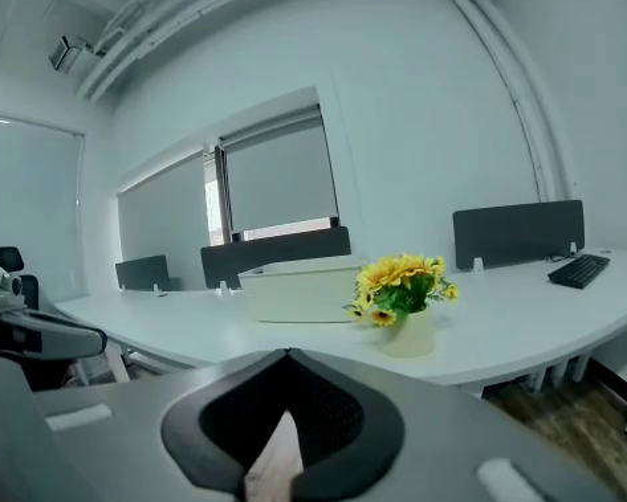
Is the spot at 257,162 farther from the camera than the flowers at 402,281? True or false?

true

How far off is the spot at 219,138 from whoever took this picture?

1.168 metres

dist the flowers at 402,281 to the spot at 308,327?

0.268 metres

In terms of distance from the camera, does the spot at 157,196 exceed the spot at 443,215? True or false?

true

I want to know how far the spot at 257,162 is from the spot at 157,196.

0.918 metres

Which is closer: the spot at 210,118, the spot at 308,327?

the spot at 308,327

